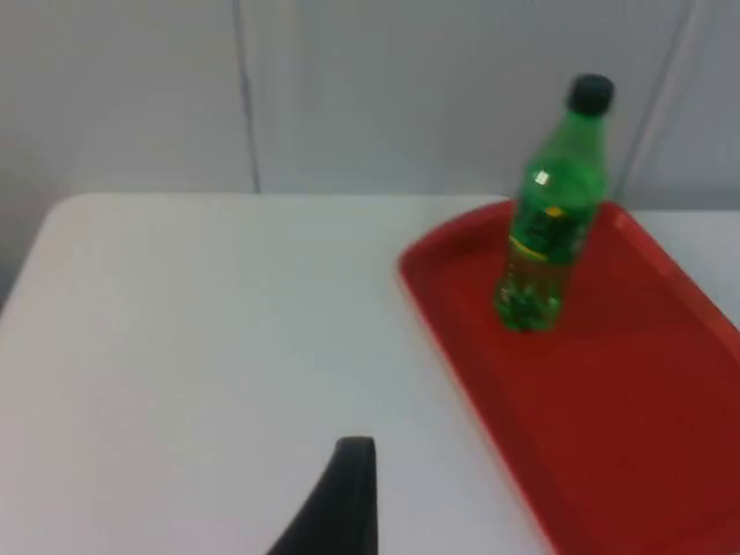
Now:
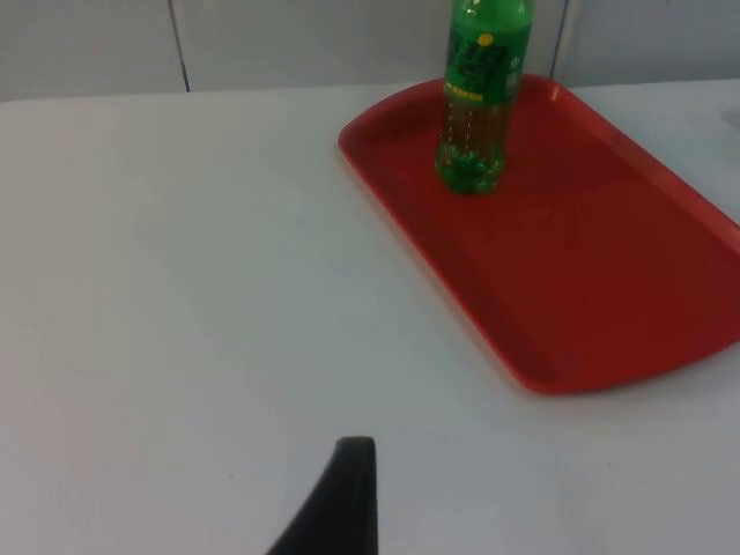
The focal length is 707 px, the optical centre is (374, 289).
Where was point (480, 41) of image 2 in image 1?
[548, 211]
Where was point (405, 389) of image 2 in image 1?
out of view
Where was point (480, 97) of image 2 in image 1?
[544, 257]
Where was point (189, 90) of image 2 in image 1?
[258, 191]
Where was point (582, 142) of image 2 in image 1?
[644, 279]
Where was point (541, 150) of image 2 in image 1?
[601, 285]
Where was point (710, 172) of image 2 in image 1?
out of view
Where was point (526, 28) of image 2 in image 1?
[596, 202]
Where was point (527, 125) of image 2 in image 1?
[589, 254]
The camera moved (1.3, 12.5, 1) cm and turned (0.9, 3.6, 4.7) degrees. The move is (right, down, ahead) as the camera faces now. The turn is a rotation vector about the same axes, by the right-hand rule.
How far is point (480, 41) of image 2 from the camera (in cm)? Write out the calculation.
In image 1: (548, 211)
Lens distortion: small
Without the rotation = (548, 211) rotated by (-0.9, -3.6, -4.7) degrees = (495, 211)
Parallax in y = 211 - 41 = 170 px
Pixels from centre = 211 - 289 = -78 px
Depth = (focal length * move down - pixels from centre * move ahead) / parallax = (707 * 12.5 - (-78) * 1) / 170 = (8837.5 - (-78)) / 170 = 8915.5 / 170 = 52.4 cm
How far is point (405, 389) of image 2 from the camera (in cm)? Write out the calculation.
In image 1: out of view, so can't triangulate
Estimated depth: about 49.1 cm
